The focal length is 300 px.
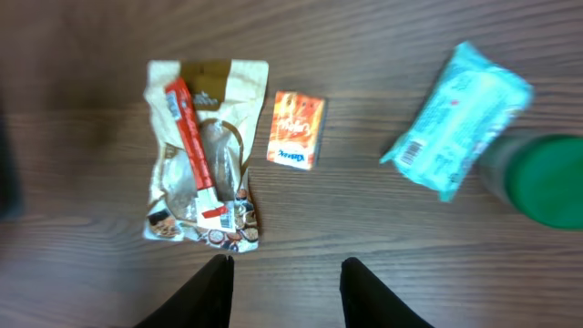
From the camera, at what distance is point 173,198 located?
370mm

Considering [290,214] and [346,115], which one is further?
[290,214]

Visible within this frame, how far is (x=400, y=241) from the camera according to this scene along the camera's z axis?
32.5 cm

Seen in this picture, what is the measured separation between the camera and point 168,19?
1.156 feet

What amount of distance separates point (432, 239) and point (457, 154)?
0.098 metres

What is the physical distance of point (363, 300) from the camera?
68mm

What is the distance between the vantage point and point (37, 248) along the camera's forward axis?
496mm

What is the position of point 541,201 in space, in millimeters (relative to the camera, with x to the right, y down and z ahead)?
(177, 28, 206)

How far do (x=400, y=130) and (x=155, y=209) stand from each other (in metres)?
0.310

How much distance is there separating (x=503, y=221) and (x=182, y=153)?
0.359m

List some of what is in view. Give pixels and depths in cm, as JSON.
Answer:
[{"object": "green jar lid", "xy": [546, 180], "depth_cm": 20.3}, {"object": "teal packet", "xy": [460, 119], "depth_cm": 26.6}, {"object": "bag", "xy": [224, 155], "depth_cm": 34.2}, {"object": "box", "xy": [298, 128], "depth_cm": 30.8}]

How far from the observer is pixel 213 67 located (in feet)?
1.120

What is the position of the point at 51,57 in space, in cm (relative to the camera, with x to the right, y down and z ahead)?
(-33.4, -14.7, 41.1)

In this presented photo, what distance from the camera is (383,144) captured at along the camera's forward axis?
0.312 m

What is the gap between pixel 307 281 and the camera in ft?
1.198

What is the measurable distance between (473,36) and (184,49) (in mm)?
308

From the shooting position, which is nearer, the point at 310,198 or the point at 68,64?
the point at 310,198

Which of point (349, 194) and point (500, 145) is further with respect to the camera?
point (349, 194)
